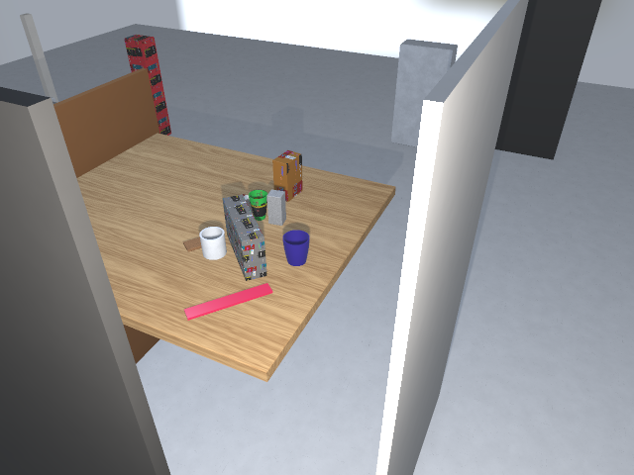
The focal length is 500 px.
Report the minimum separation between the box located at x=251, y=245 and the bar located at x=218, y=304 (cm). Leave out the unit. 3
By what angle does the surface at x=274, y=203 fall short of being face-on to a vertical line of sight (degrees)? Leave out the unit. 90
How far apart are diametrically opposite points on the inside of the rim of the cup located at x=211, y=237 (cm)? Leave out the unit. 5
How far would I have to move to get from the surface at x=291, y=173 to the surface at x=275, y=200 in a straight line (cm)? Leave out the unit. 13
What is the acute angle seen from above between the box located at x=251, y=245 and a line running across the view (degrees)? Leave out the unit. 69
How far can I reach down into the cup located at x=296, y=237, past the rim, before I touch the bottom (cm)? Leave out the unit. 6
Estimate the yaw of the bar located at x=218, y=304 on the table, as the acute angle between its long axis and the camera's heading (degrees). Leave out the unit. 63
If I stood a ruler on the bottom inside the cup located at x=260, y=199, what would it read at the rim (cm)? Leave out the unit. 7
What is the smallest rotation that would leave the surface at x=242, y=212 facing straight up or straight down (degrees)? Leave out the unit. 0
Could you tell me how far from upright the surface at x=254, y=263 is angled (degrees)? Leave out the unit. 0
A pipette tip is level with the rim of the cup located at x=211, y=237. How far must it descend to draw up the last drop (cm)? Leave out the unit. 5
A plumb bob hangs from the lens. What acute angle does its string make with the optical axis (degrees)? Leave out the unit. 54
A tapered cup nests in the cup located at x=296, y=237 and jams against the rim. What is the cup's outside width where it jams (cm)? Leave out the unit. 6
